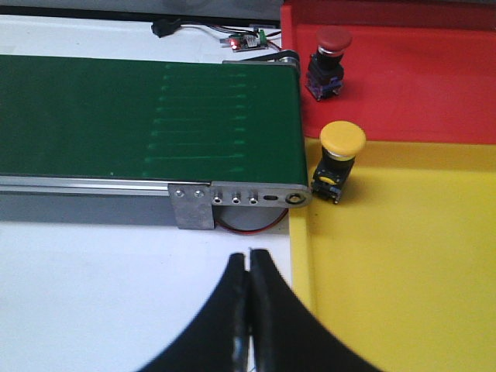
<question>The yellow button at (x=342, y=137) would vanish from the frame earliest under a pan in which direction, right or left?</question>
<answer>left</answer>
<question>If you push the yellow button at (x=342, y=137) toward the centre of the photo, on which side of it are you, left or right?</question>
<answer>right</answer>
